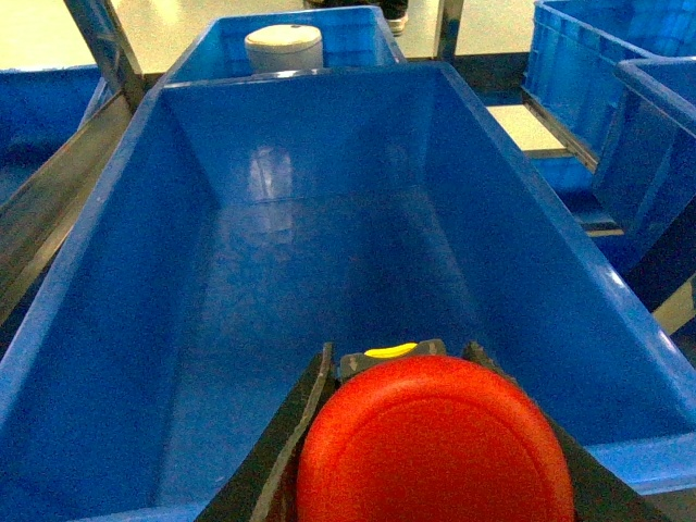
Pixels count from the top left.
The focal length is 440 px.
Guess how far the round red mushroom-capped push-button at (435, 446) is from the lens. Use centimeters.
It's roughly 6 centimeters from the lens.
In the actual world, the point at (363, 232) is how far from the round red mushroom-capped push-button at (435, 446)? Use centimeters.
52 centimeters
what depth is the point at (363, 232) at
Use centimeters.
I'd say 57 centimeters.
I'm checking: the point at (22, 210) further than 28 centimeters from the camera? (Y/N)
Y
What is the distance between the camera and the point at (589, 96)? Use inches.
Looks like 28 inches.
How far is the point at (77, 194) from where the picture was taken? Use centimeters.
70 centimeters, roughly.
